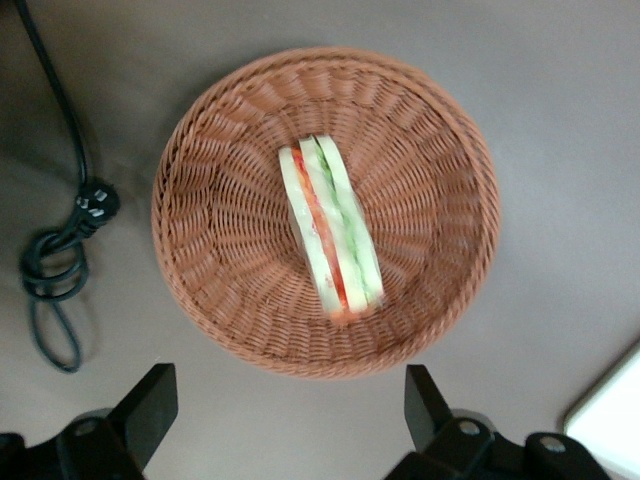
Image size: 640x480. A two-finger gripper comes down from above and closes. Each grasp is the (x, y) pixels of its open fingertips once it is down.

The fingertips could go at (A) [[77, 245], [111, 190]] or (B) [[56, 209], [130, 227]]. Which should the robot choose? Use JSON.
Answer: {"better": "B", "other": "too_narrow"}

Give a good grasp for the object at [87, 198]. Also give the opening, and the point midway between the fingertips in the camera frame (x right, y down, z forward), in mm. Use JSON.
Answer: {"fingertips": [[30, 211], [108, 254]], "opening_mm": 79, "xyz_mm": [-245, -11, 375]}

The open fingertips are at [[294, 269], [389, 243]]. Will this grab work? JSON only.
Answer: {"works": true}

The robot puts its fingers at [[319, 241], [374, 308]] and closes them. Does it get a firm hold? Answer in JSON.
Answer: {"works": false, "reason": "slips"}

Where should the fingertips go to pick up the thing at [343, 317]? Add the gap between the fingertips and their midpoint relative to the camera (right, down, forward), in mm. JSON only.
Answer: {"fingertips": [[291, 262], [388, 234]], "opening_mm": 75, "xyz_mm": [12, 2, 288]}

